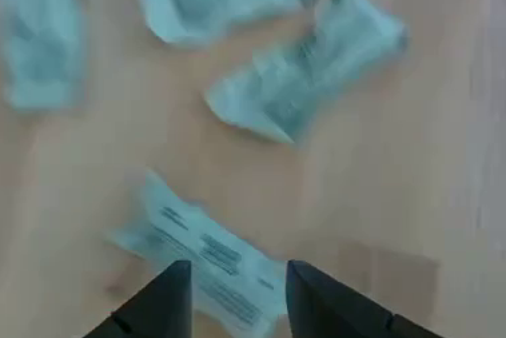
How far are the fingers' ends from the packet at pixel (238, 278), in centimetres? 1.8
